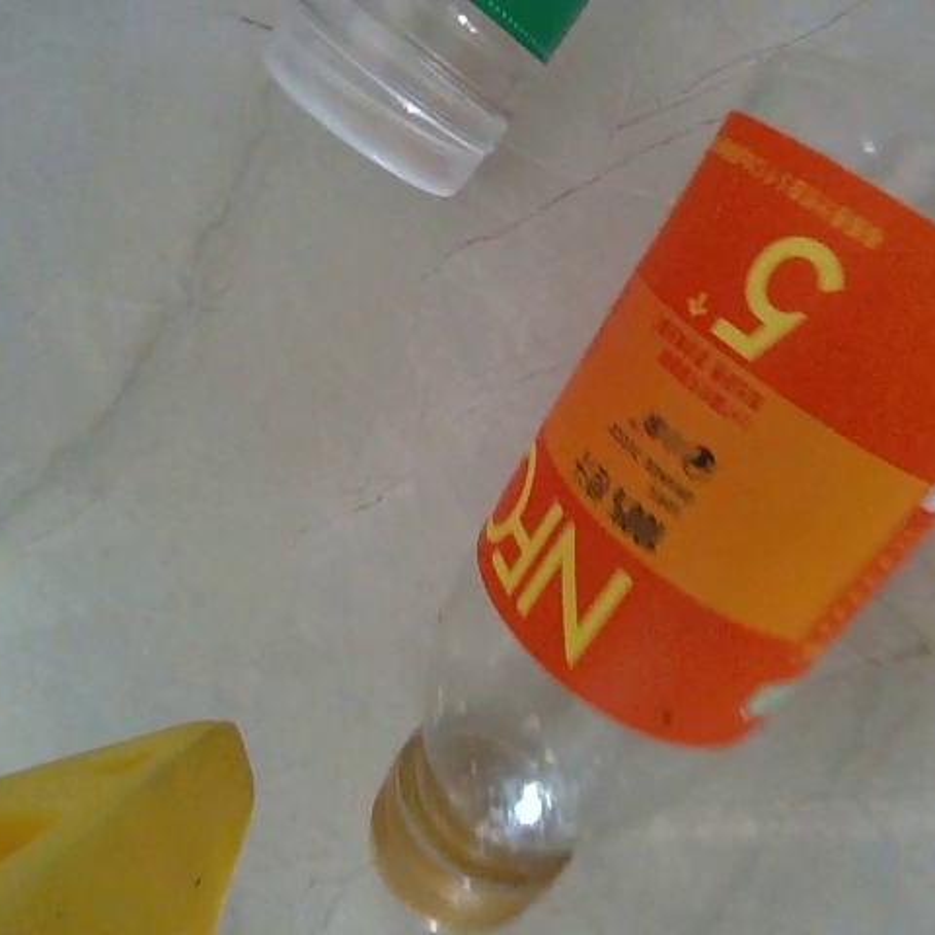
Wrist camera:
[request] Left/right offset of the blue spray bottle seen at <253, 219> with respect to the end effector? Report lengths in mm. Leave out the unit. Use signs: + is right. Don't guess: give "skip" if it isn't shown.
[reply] skip
